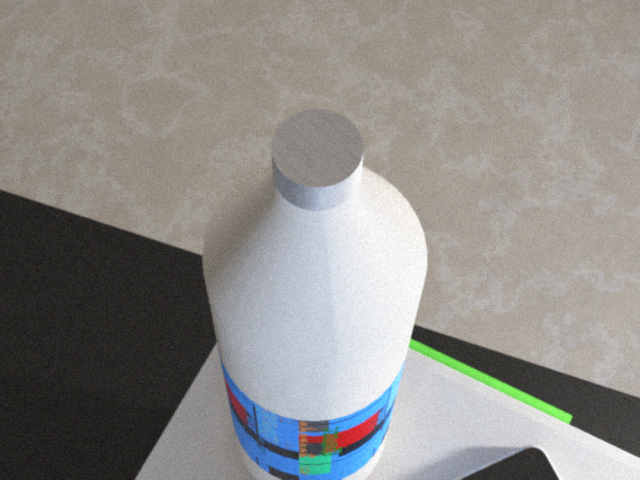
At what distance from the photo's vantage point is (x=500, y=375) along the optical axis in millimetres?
998

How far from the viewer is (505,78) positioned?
1974mm

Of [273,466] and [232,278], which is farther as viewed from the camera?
[273,466]

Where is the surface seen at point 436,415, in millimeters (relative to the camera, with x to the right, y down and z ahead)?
(69, 104, 626)

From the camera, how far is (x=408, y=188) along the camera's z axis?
186.5cm

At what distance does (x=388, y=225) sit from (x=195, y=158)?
60.19 inches

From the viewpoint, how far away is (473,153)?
1.899 meters

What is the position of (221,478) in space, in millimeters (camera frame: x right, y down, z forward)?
(-57, 137, 608)

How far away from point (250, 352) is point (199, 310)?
0.620 m

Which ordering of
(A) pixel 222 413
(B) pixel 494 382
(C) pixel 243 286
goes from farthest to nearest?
(B) pixel 494 382 → (A) pixel 222 413 → (C) pixel 243 286

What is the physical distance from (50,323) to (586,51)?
132.4 cm

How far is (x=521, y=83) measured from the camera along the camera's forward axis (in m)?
1.969

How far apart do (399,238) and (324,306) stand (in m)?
0.039

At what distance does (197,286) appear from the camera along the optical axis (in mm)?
1035

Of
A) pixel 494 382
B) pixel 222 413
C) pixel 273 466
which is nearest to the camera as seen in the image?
pixel 273 466

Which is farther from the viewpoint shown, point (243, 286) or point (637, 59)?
point (637, 59)

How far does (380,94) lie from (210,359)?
1369mm

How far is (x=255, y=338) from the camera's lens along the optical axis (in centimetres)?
39.6

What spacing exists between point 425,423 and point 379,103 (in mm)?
1369

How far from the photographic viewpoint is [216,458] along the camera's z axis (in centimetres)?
61.3

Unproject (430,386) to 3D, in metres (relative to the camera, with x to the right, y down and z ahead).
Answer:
(0.066, 0.088, 0.634)

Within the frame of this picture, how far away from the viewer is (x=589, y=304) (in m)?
1.770

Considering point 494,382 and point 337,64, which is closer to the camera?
point 494,382
